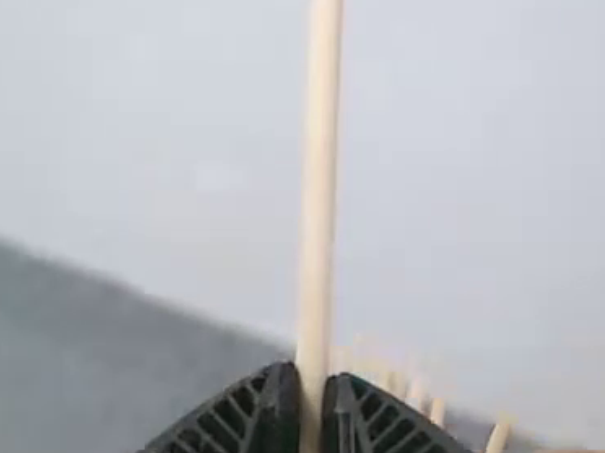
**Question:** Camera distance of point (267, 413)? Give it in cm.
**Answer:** 11.5cm

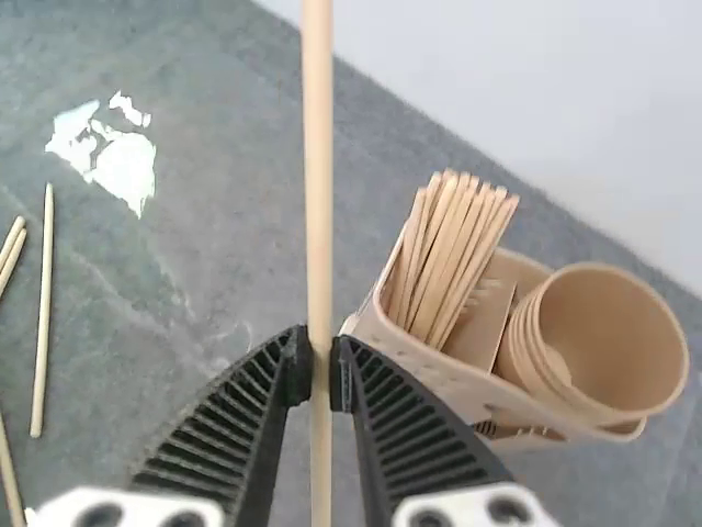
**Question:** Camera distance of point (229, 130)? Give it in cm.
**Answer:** 45.8cm

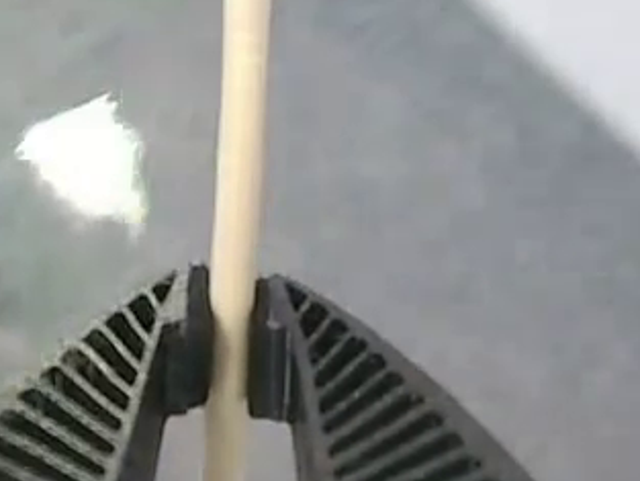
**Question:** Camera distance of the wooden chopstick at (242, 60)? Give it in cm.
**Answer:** 11.9cm

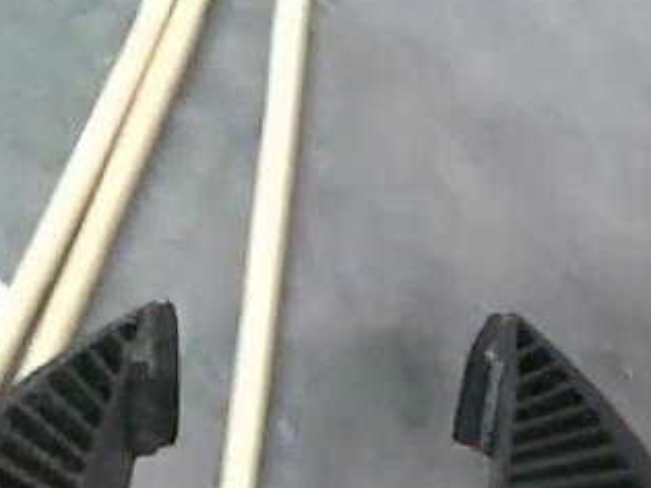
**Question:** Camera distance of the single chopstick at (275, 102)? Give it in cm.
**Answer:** 18.3cm

